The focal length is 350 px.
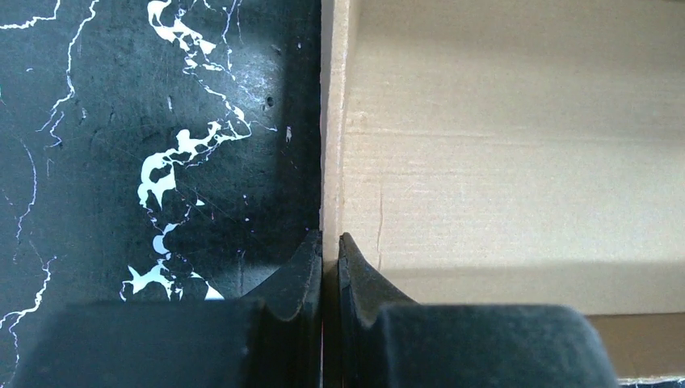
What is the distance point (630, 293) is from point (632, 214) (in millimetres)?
57

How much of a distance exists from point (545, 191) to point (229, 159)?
7.26 inches

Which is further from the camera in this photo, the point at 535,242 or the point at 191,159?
the point at 535,242

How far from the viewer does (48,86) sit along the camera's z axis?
147mm

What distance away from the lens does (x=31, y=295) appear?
160 millimetres

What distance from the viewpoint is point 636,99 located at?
206mm

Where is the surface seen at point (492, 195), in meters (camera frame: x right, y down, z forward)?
(0.092, -0.001, 0.205)

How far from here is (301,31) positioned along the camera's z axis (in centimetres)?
17.4

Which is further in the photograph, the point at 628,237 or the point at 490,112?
the point at 628,237

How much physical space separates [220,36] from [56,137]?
0.279 feet

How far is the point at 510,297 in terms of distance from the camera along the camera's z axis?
22.1cm

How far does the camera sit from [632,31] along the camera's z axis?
0.196 meters

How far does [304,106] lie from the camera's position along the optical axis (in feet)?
0.595

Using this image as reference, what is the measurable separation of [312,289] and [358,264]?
0.022 meters

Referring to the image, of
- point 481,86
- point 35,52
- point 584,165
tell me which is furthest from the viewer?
point 584,165

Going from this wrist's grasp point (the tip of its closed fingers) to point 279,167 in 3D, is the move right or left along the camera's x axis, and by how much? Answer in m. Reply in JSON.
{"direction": "left", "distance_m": 0.027}

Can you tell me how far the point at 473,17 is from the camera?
0.590ft

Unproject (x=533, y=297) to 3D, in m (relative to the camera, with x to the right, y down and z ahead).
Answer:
(0.128, 0.064, 0.224)

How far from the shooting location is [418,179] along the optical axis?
19.2 cm

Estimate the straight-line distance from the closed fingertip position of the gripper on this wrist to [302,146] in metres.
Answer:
0.059

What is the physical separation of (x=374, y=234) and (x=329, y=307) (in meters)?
0.086

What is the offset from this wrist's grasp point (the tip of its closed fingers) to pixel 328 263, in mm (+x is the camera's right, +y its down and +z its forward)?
(0, 4, -33)

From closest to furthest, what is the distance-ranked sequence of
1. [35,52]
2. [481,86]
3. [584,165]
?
[35,52]
[481,86]
[584,165]

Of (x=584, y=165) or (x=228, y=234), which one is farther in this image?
(x=584, y=165)

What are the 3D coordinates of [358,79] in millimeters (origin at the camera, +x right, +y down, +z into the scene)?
(11, -60, 177)

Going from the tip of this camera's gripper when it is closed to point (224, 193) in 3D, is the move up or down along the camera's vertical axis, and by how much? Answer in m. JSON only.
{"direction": "up", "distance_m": 0.020}

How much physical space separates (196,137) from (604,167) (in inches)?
9.33
